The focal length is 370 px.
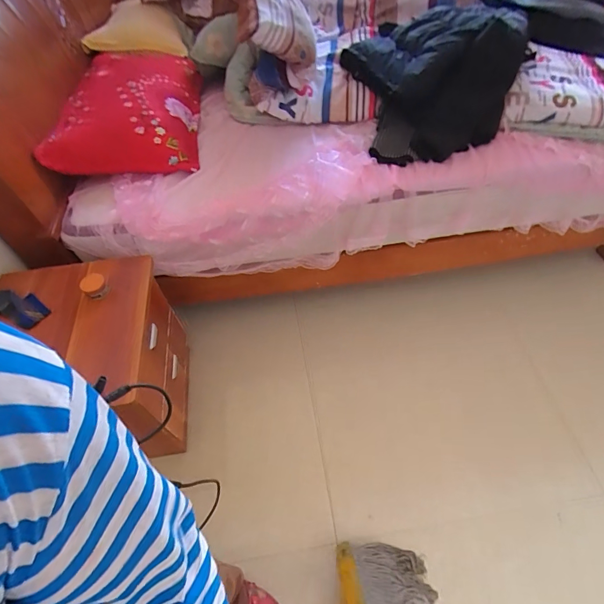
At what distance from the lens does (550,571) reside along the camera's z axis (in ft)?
3.28

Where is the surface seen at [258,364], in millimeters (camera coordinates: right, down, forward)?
(-170, 243, 1464)

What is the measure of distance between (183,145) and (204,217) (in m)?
0.26

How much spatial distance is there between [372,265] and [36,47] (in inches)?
50.16

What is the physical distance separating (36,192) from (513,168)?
4.415 feet

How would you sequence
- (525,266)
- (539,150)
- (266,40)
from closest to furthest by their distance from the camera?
(266,40) < (539,150) < (525,266)

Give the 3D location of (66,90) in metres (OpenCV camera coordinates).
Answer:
(-0.755, -0.677, 1.196)

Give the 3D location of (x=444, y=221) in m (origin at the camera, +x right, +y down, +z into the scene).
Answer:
(0.421, -0.240, 1.106)

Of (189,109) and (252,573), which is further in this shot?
(189,109)

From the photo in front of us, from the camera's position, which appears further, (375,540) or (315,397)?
(315,397)

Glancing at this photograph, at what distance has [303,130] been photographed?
1.26m

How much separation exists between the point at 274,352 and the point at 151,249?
2.071ft

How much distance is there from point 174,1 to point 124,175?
0.91 metres

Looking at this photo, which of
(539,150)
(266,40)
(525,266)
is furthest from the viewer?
(525,266)

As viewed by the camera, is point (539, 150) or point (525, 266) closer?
point (539, 150)

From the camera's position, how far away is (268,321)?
1.48 meters

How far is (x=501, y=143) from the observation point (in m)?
1.13

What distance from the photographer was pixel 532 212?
3.792 ft

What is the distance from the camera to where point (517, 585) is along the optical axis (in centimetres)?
97.1

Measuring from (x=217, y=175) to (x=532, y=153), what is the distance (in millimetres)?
952

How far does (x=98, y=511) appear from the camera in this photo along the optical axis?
19.8 centimetres

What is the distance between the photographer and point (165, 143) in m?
1.08

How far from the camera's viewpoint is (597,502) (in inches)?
42.40
